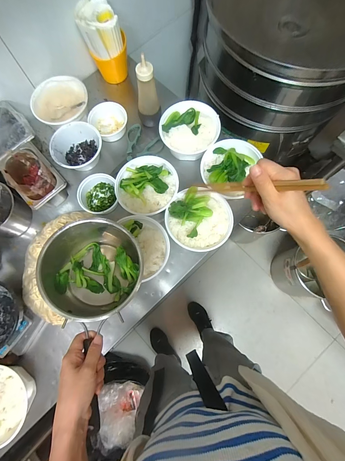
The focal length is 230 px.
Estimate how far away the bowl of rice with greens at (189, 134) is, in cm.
66.4
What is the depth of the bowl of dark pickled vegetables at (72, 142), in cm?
69.2
